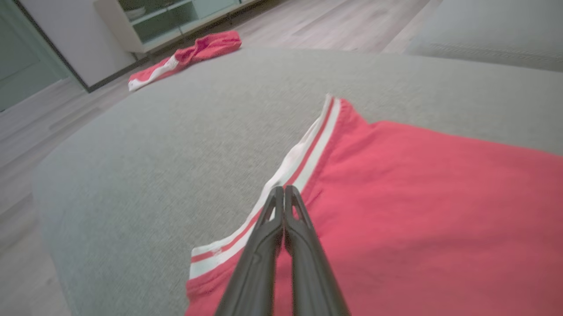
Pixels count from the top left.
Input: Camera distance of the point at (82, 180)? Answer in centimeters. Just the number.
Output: 26.1
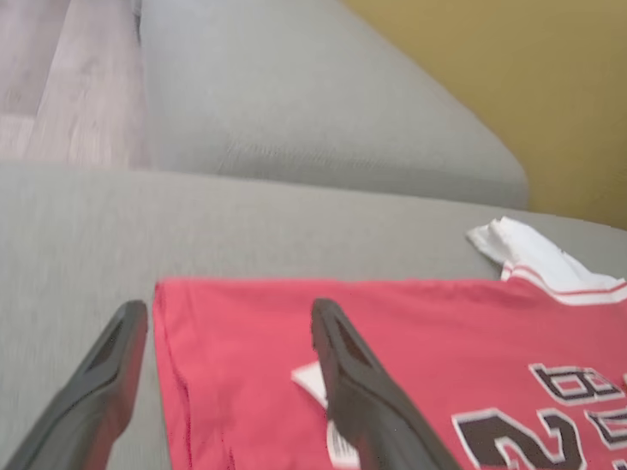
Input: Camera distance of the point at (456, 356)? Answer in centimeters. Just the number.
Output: 27.3
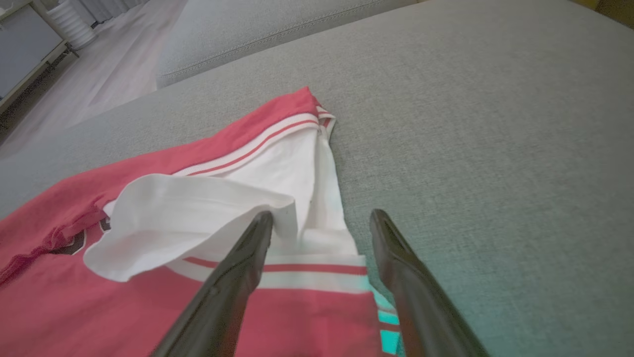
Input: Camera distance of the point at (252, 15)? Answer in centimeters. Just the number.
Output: 45.1
